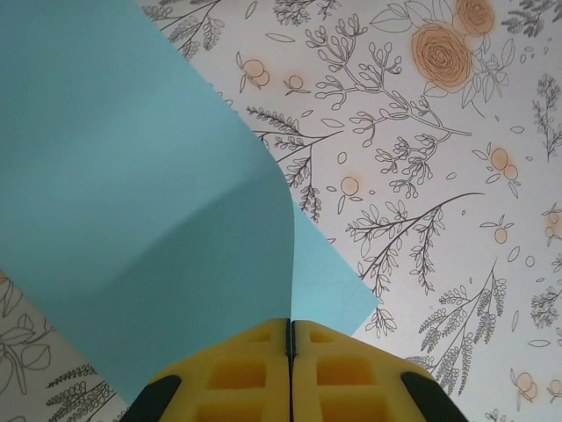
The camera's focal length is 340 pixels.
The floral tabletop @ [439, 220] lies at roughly 171 mm from the camera.
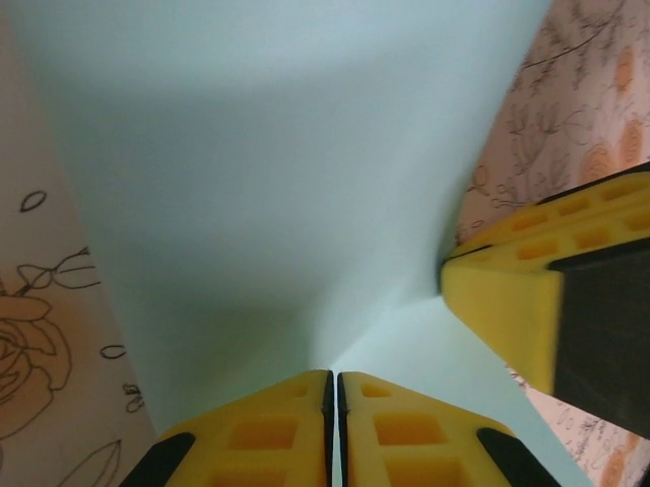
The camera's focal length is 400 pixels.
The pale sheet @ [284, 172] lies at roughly 88 mm from the camera.
